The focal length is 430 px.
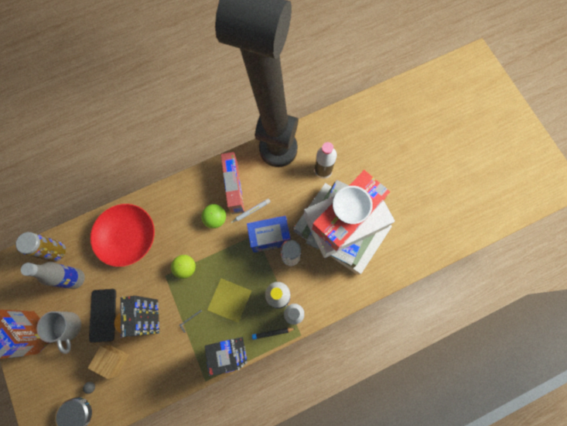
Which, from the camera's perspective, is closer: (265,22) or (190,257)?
(265,22)

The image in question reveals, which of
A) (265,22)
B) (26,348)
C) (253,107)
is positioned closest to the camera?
(265,22)

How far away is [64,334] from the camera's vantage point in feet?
3.793

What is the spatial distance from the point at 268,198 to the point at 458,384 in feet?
2.404

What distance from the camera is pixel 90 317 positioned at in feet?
4.043

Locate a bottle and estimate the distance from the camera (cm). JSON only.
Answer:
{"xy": [55, 275], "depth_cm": 112.2}

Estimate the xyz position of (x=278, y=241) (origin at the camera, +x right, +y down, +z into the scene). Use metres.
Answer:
(-0.013, 0.077, 1.186)

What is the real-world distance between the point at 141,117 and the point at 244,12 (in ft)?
5.357

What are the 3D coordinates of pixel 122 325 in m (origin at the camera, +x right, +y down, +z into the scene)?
(-0.387, 0.271, 1.051)

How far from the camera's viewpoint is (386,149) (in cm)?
134.7

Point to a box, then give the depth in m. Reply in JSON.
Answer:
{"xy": [138, 316], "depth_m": 1.075}

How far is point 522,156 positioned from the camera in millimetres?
1332

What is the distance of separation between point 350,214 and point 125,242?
0.684m

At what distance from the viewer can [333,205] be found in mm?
1029

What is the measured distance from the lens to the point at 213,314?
1.235m

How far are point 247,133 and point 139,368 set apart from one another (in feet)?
4.074

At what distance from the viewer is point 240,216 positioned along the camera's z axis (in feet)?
4.231

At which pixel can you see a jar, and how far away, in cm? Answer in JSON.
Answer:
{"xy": [40, 246], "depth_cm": 116.0}

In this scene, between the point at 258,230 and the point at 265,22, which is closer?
the point at 265,22

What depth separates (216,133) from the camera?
6.947 feet
